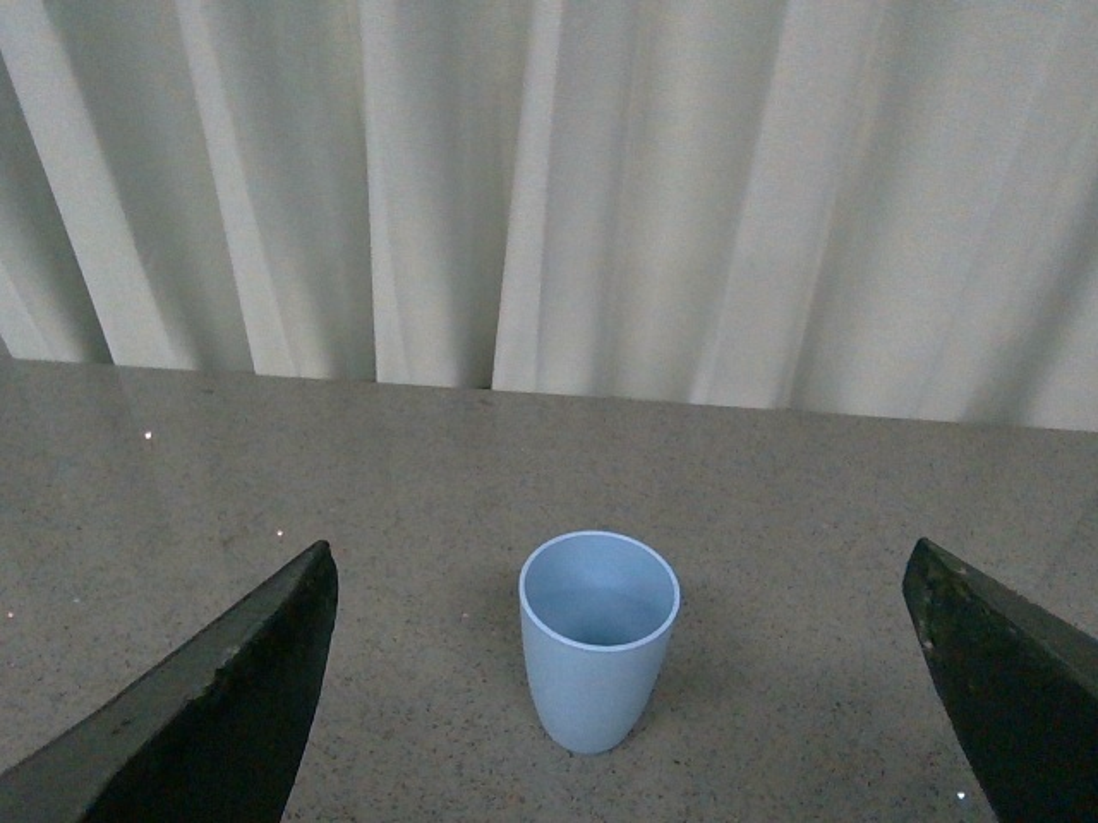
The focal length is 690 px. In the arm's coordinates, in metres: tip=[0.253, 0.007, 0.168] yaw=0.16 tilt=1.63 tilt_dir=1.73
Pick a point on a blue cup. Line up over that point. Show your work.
Blue cup: at (601, 599)
Spot straight below the gripper: below the picture
Error right in the picture ~ 0.027 m
Error up in the picture ~ 0.215 m
Picture right, in the arm's axes = (cos(yaw), sin(yaw)) = (cos(0.16), sin(0.16)) = (0.987, 0.159)
Picture up, in the arm's axes = (-sin(yaw), cos(yaw)) = (-0.159, 0.987)
Move = error right * picture right + error up * picture up = 0.027 * (0.987, 0.159) + 0.215 * (-0.159, 0.987) = (-0.008, 0.216) m
New position = tip + move = (0.253, 0.007) + (-0.008, 0.216) = (0.245, 0.223) m
Distance to move = sqrt((-0.008)**2 + 0.216**2) = 0.216 m
Lined up before the move (within 0.02 m)? 0.216 >= 0.02, so no
